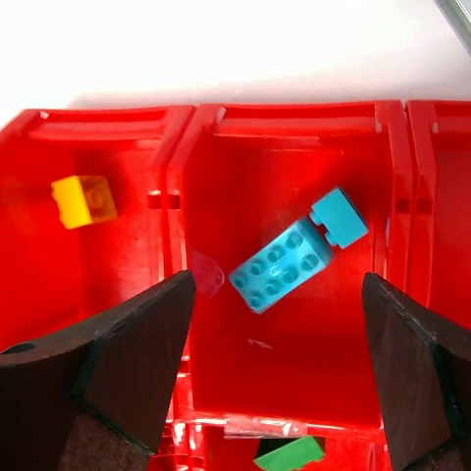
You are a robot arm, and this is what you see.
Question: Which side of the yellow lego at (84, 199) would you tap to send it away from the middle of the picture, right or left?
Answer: Right

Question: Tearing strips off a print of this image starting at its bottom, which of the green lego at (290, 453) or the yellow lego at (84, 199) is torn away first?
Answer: The green lego

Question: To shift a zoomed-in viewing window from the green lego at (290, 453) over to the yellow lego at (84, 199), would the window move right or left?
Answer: Left

